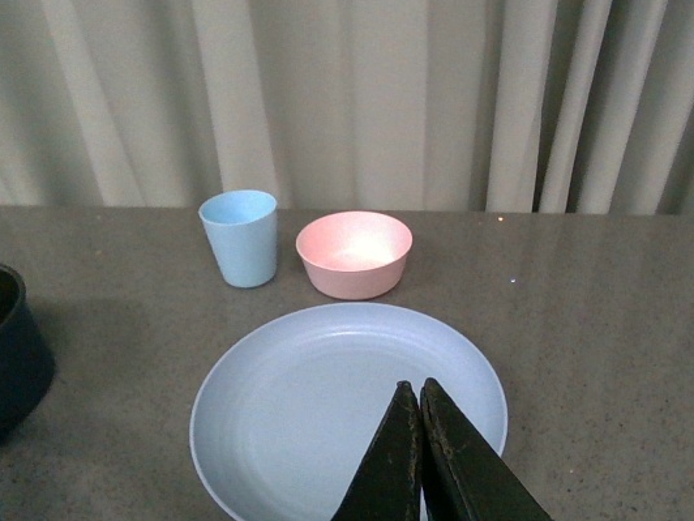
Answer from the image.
How far is it from point (613, 465) over to point (465, 189), in millimetres? No need to be exact. Use a full sentence.
=> Between point (613, 465) and point (465, 189), the distance is 416mm.
How far is it from point (367, 95) over to point (316, 469), in millimetres? No need to be exact. Use a full sentence.
=> Between point (367, 95) and point (316, 469), the distance is 430mm.
How far is it from point (129, 289) over to point (41, 341), in millimetres? No need to be exact. Use a full sentence.
=> Between point (129, 289) and point (41, 341), the distance is 127mm.
Depth difference? point (367, 95) vs. point (316, 469). Give it in millimetres. No need to be exact. Use a full sentence.
=> From the viewpoint, point (367, 95) is farther than point (316, 469) by approximately 264mm.
What depth would a depth sensor at the camera report for point (369, 251), in millimetres? No need to be exact. Use a full sentence.
=> The camera sees point (369, 251) at a depth of 583mm.
What's the camera's distance to point (465, 189), in millimetres? No need to be exact. Use a full sentence.
=> Seen from the camera, point (465, 189) lies at a depth of 689mm.
